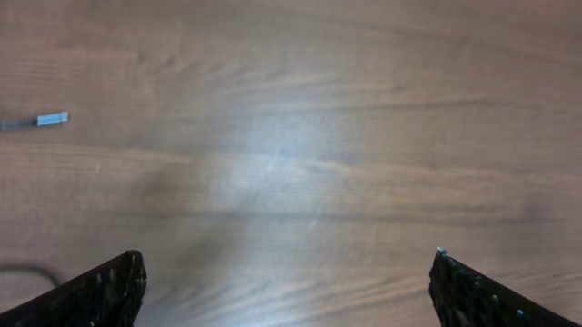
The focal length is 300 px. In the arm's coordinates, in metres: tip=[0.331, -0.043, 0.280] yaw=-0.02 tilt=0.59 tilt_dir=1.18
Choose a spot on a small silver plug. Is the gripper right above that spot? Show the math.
Small silver plug: pixel (53, 118)
Where the gripper would land: (236, 208)
Error right in the image ≈ -0.210 m
Error up in the image ≈ 0.102 m
Image right, in the arm's axes = (cos(yaw), sin(yaw)) = (cos(-0.02), sin(-0.02)) = (1.000, -0.020)
Image up, in the arm's axes = (-sin(yaw), cos(yaw)) = (0.020, 1.000)
Move = error right × image right + error up × image up = -0.210 × (1.000, -0.020) + 0.102 × (0.020, 1.000) = (-0.208, 0.106) m
New position = tip + move = (0.331, -0.043) + (-0.208, 0.106) = (0.123, 0.063) m
Distance to move = √((-0.208)² + 0.106²) = 0.233 m
Lined up (within 0.02 m)? 0.233 ≥ 0.02, so no
